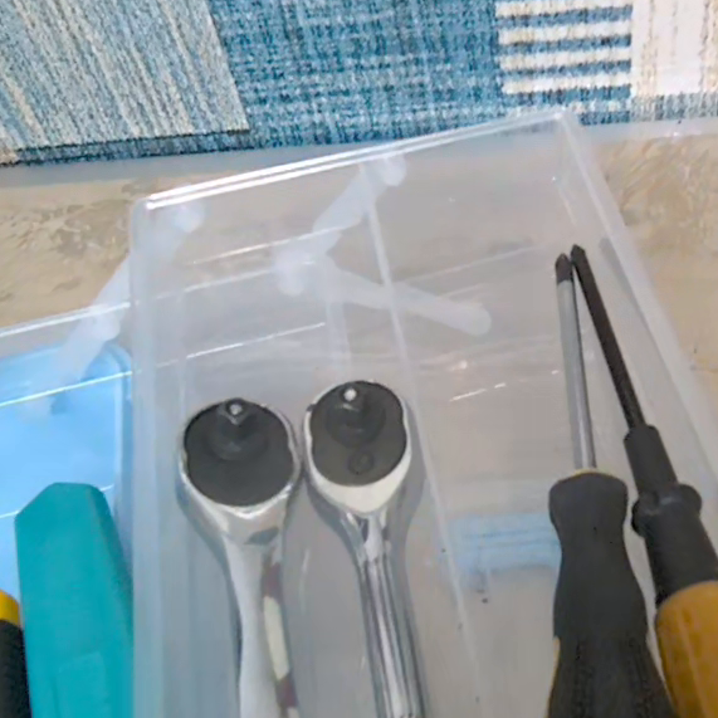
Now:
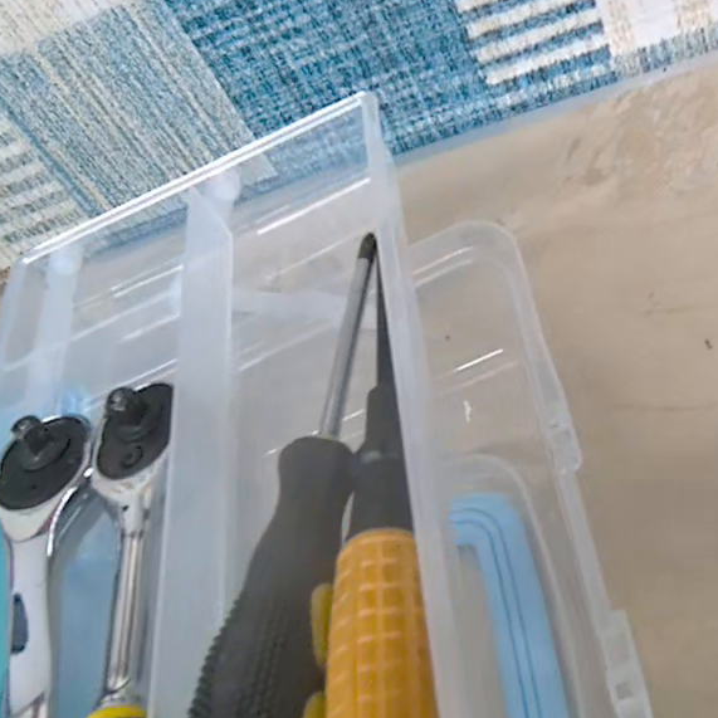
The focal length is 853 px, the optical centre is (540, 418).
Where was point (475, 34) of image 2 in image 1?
[506, 41]
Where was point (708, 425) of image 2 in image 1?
out of view
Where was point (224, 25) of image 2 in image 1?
out of view
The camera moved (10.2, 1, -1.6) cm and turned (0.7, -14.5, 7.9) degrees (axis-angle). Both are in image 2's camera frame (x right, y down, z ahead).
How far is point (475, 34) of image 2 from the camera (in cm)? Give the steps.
Same point in image 1: (506, 41)
Lens distortion: small, but non-square pixels can throw off triangulation
Depth by eye ≈ 44.8 cm
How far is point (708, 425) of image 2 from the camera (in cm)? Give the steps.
Same point in image 1: out of view, so can't triangulate
Depth by eye ≈ 30.2 cm
